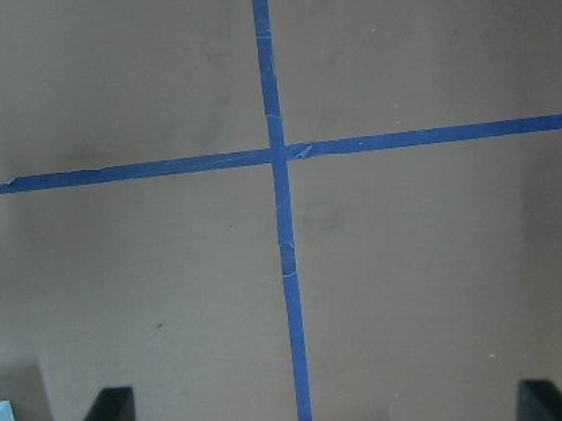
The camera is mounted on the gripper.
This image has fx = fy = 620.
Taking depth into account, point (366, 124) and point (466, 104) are 6.8 cm apart.
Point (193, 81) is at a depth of 40.1 cm.
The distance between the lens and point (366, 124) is 41.2 cm.
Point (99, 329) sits 43.7 cm from the camera.
